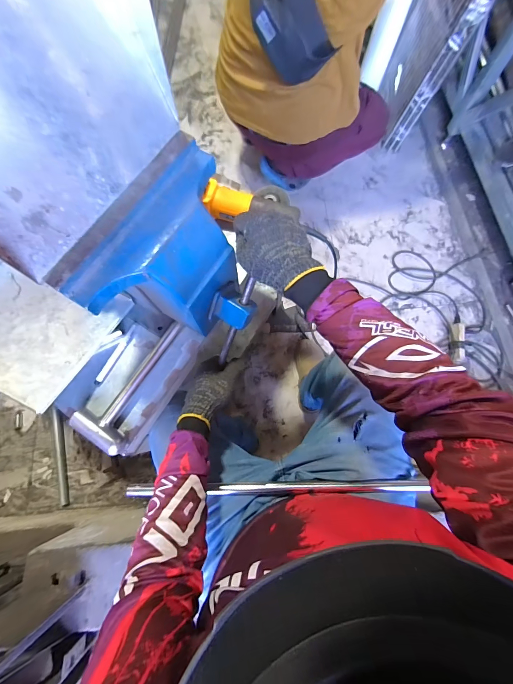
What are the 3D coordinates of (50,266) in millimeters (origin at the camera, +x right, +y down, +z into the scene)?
(-224, -82, 312)

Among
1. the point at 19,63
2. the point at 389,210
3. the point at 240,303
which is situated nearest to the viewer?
the point at 19,63

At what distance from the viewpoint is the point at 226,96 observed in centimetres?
94.6

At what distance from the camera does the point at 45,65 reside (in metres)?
0.251

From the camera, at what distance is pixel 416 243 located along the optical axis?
1.185 meters

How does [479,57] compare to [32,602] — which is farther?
[479,57]

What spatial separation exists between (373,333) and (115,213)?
1.086ft

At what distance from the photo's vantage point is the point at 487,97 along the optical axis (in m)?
1.139

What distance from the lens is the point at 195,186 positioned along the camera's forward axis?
36.3 centimetres

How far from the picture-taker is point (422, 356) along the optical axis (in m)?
0.304

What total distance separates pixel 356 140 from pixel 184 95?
94.7cm

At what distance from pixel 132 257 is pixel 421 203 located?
52.42 inches

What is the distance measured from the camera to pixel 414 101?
1.139 m

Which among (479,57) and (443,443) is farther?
(479,57)

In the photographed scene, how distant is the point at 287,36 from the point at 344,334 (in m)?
0.773

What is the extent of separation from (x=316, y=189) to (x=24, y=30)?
120.4 cm

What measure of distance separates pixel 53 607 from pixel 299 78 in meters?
1.268

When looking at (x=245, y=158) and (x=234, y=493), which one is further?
(x=245, y=158)

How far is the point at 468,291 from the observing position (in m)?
1.113

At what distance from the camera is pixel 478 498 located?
0.223m

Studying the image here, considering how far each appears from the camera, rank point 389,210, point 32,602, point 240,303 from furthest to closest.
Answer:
point 389,210
point 32,602
point 240,303

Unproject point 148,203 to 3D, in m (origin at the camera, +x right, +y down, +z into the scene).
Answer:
(-0.132, -0.169, 0.351)

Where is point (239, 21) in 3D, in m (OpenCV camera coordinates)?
(-0.045, -0.844, 0.758)
